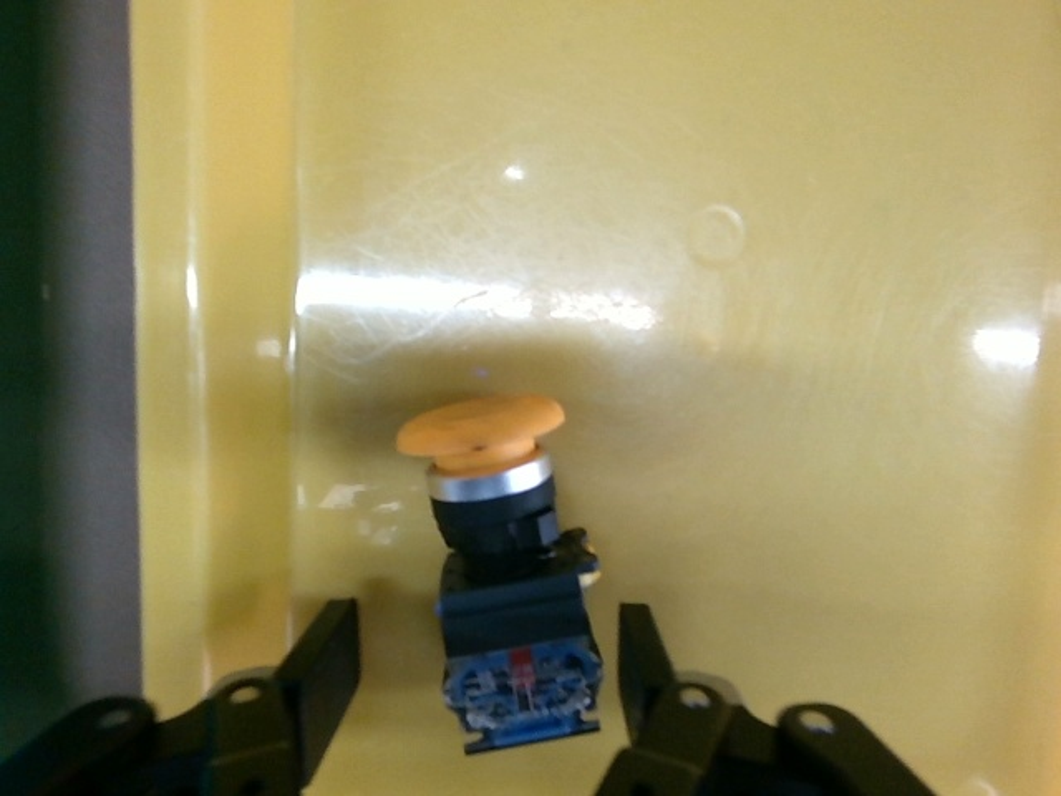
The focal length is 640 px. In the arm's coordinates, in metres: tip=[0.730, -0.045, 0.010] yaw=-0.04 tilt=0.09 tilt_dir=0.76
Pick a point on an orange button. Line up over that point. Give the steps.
Orange button: at (489, 548)
Spot straight below the gripper: (492, 634)
Gap right in the picture ≈ 0.000 m
Gap up in the picture ≈ 0.028 m
Picture right, in the arm's axes = (cos(yaw), sin(yaw)) = (cos(-0.04), sin(-0.04)) = (0.999, -0.040)
Picture up, in the arm's axes = (-sin(yaw), cos(yaw)) = (0.040, 0.999)
Move = gap right × picture right + gap up × picture up = 0.000 × (0.999, -0.040) + 0.028 × (0.040, 0.999) = (0.001, 0.028) m
New position = tip + move = (0.730, -0.045) + (0.001, 0.028) = (0.731, -0.017) m
Distance to move = √(0.001² + 0.028²) = 0.028 m
Already lined up (within 0.02 m)? 0.028 ≥ 0.02, so no
